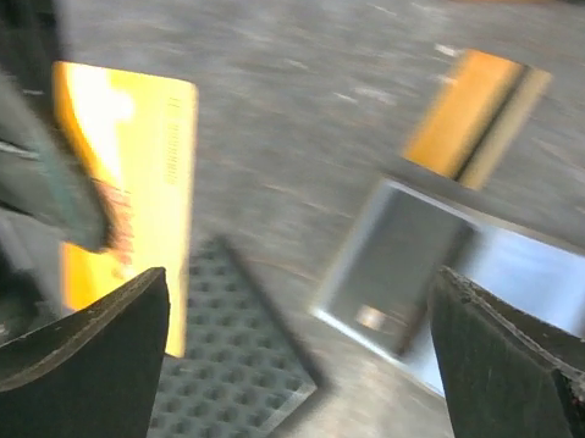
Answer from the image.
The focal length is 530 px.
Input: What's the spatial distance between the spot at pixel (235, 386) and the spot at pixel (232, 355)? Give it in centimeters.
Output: The estimated distance from the spot at pixel (232, 355) to the spot at pixel (235, 386) is 1.9 cm.
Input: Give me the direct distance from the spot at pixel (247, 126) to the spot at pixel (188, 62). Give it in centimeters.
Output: As the crow flies, the spot at pixel (247, 126) to the spot at pixel (188, 62) is 11.3 cm.
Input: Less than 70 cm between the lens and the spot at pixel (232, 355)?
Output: Yes.
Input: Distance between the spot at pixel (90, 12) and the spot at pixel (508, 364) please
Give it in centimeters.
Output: The distance from the spot at pixel (90, 12) to the spot at pixel (508, 364) is 64.0 cm.
